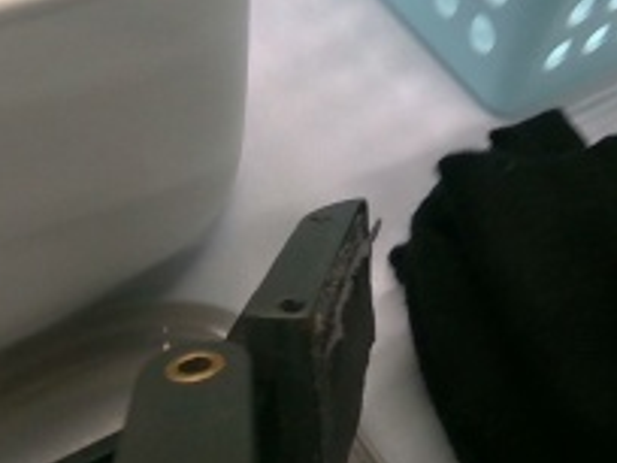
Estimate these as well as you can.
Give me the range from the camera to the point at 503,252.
0.118 metres
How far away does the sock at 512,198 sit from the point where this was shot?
0.123 metres
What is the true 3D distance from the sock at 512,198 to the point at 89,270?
0.078 metres
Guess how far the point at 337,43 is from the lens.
0.186 metres
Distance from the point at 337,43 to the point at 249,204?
0.059 metres
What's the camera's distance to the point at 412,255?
0.132 metres
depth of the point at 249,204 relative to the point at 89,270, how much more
0.029 metres
